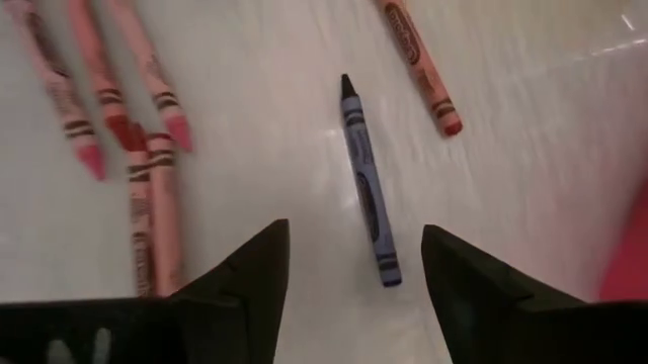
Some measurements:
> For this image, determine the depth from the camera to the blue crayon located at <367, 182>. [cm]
15.5
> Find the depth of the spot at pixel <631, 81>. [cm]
17.8
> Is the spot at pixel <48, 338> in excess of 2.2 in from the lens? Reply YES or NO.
NO
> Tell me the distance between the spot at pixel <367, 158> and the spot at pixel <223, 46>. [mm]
90
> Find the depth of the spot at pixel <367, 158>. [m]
0.156
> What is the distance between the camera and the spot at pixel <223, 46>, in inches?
6.3
